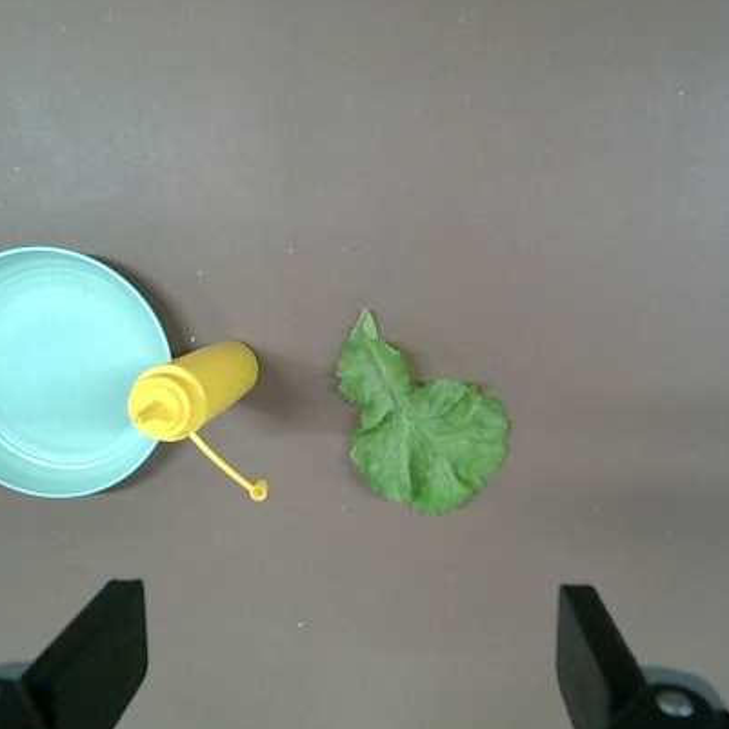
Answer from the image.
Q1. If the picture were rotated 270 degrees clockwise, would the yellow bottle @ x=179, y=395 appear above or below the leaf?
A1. below

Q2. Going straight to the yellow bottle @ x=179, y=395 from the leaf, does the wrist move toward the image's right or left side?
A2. left

